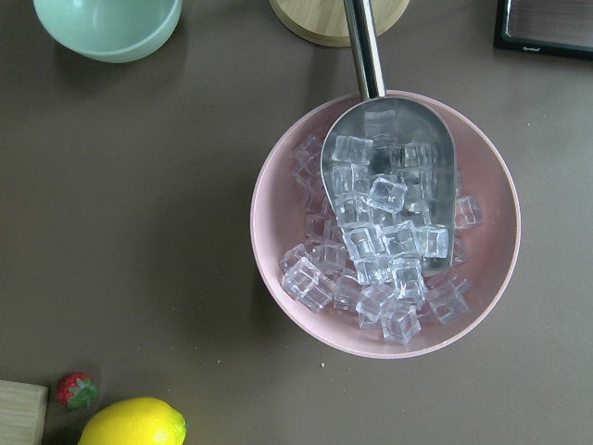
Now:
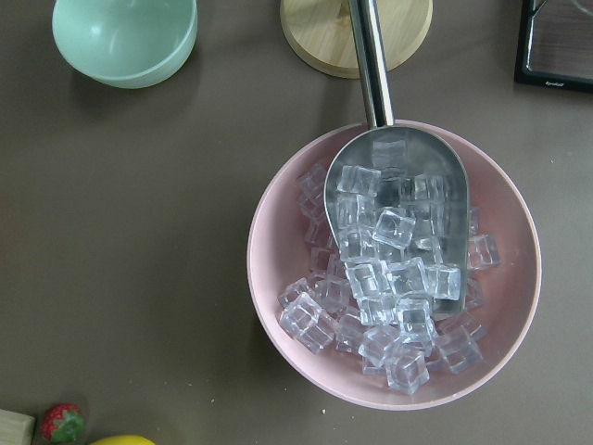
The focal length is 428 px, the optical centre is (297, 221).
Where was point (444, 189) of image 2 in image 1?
[432, 155]
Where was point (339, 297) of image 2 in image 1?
[336, 259]
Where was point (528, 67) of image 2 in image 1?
[507, 32]
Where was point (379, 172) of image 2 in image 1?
[371, 142]
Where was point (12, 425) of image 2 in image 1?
[27, 396]
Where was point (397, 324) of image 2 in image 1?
[392, 281]
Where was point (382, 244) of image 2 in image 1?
[376, 209]
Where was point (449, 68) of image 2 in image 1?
[432, 35]
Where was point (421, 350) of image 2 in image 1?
[413, 305]
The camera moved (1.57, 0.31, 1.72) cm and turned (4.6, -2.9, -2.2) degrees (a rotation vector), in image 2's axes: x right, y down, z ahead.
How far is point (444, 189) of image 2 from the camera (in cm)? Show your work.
In image 1: (432, 155)
Lens distortion: small
With the camera's turn undone = (432, 155) rotated by (-4.6, 2.9, 2.2) degrees = (457, 195)
Disparity in x = 457 - 444 = 13 px
Pixels from centre = 457 - 297 = 160 px
Depth = (focal length * move right - pixels from centre * move ahead) / disparity = (428 * 1.57 - 160 * 1.72) / 13 = (671.96 - 275.2) / 13 = 396.76 / 13 = 30.5 cm
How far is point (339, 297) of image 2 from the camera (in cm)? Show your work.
In image 1: (336, 259)
Lens distortion: small
With the camera's turn undone = (336, 259) rotated by (-4.6, 2.9, 2.2) degrees = (356, 296)
Disparity in x = 356 - 339 = 17 px
Pixels from centre = 356 - 297 = 59 px
Depth = (focal length * move right - pixels from centre * move ahead) / disparity = (428 * 1.57 - 59 * 1.72) / 17 = (671.96 - 101.48) / 17 = 570.48 / 17 = 33.6 cm
